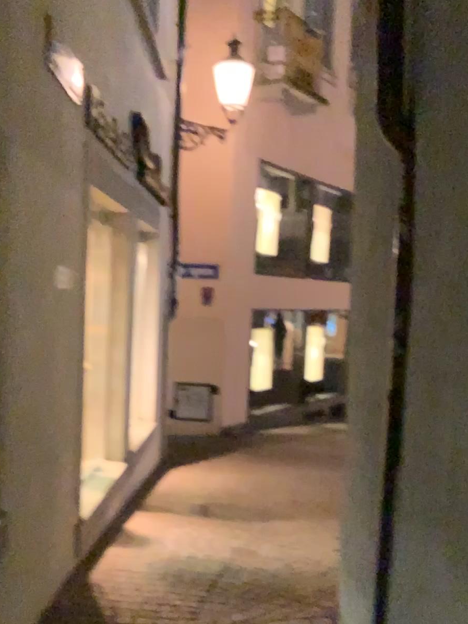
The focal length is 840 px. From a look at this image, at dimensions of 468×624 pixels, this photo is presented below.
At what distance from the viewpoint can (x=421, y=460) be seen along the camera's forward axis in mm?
2742

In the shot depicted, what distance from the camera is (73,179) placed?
4520mm

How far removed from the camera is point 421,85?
278 centimetres

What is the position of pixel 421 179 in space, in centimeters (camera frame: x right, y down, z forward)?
(61, -43, 279)

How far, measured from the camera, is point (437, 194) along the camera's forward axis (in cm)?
266

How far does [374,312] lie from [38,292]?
1467 mm

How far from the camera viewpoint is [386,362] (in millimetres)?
3080

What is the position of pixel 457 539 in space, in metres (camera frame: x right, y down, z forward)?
(0.66, 0.67, 2.46)

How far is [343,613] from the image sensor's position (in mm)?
3214

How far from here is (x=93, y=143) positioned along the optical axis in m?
5.00

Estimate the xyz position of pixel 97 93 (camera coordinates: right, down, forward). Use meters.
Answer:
(-0.81, -1.28, 4.99)

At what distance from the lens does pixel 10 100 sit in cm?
309

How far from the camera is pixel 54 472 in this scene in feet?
13.5
